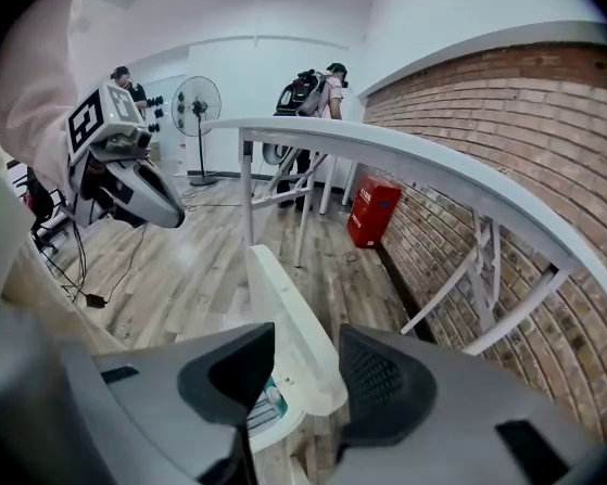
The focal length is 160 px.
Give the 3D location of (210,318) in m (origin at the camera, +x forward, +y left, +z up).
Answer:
(0.661, 0.439, -0.353)

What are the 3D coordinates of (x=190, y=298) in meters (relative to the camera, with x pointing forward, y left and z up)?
(0.715, 0.581, -0.287)

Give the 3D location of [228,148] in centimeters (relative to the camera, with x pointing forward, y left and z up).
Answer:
(213.7, 113.3, 142.2)

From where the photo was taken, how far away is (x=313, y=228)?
1452 mm

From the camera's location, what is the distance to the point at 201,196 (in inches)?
65.98

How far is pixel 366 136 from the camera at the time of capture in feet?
0.434

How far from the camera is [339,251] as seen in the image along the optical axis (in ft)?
4.031

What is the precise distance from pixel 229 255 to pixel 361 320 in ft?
2.903

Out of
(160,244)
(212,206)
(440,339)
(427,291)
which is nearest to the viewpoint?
(440,339)

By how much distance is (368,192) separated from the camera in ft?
3.730

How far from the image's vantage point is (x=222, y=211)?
4.849 ft

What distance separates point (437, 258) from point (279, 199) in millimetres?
811

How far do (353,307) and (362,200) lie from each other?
85.4 centimetres

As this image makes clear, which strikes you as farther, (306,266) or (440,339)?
(306,266)

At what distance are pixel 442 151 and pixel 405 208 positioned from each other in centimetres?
105.7

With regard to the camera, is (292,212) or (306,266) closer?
(306,266)

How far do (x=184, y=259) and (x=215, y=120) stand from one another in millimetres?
943

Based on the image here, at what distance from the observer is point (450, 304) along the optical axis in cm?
55.2

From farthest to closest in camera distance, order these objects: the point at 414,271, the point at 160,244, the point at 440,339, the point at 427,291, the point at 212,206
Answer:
the point at 212,206 > the point at 160,244 > the point at 414,271 > the point at 427,291 > the point at 440,339

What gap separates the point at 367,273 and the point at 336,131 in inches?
41.37

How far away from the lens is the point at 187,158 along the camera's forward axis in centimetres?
216.9

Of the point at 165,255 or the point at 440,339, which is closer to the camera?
the point at 440,339

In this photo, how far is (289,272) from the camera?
978mm
